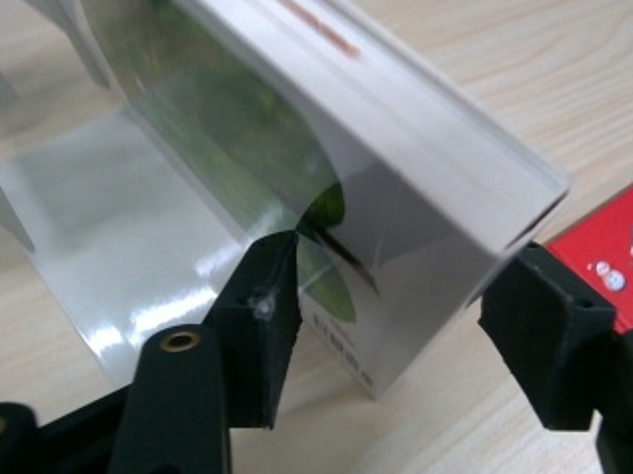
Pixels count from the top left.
1. Who is nearer to the camera, the spot at column 483, row 97 or the spot at column 57, row 361? Use a full sentence.
Out of the spot at column 483, row 97 and the spot at column 57, row 361, closest to the camera is the spot at column 57, row 361.
2. is the spot at column 275, row 323 further away than 150 mm from cam
Nope
3. What's the z-distance of the spot at column 283, row 299 from the camera? Use a full sentence.
The spot at column 283, row 299 is at a depth of 82 mm.
4. What's the range from the camera to the spot at column 257, row 339? Use a full sentence.
The spot at column 257, row 339 appears at a camera distance of 72 mm.
5. Find the distance between the spot at column 275, row 323 and the spot at column 57, row 361. Use a full sentence.
The spot at column 57, row 361 lies at a distance from the spot at column 275, row 323 of about 129 mm.
6. The spot at column 499, row 317 — depth? Use a full sentence.
The distance between the lens and the spot at column 499, row 317 is 90 mm.
7. How far off is the spot at column 157, row 287 from whoever took this picture? Use a full sentence.
The image puts the spot at column 157, row 287 at a depth of 180 mm.
8. Please compute the straight-line distance between the spot at column 483, row 97 and the spot at column 283, row 299. Use a full sentence.
The estimated distance from the spot at column 283, row 299 to the spot at column 483, row 97 is 211 mm.
